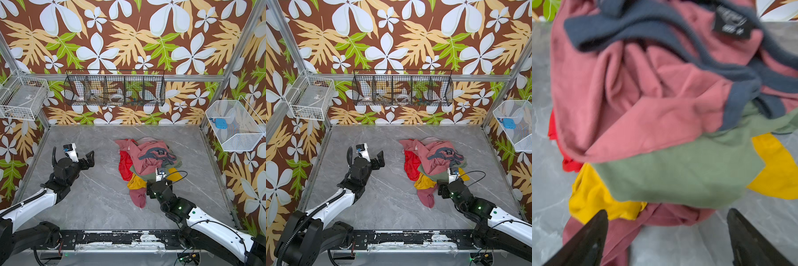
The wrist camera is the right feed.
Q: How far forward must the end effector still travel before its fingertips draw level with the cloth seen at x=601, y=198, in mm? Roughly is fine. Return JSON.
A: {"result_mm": 61}
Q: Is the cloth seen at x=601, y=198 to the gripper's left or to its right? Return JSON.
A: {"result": "left"}
